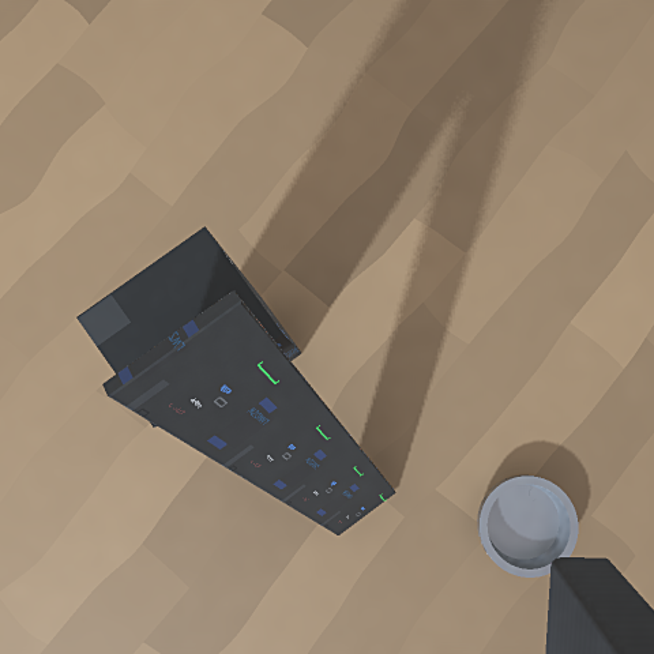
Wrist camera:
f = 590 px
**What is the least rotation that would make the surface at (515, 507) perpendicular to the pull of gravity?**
0°

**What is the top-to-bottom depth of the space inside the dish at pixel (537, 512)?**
10 mm

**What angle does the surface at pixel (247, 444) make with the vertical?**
29°

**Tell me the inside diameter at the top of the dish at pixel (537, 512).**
45 mm

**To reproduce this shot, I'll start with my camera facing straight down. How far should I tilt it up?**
5°

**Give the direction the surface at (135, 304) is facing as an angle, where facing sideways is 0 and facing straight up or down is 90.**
90°

